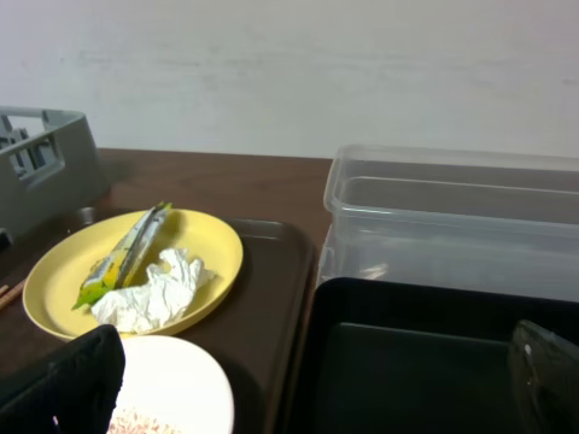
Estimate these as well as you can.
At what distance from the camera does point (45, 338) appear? Estimated at 0.314 metres.
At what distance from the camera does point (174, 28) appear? Estimated at 0.555 metres.
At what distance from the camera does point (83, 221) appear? Estimated at 0.459 metres.
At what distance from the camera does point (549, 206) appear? Estimated at 0.366 metres.
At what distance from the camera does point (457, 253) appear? Estimated at 0.352 metres.
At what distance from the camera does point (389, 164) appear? Estimated at 0.375 metres.
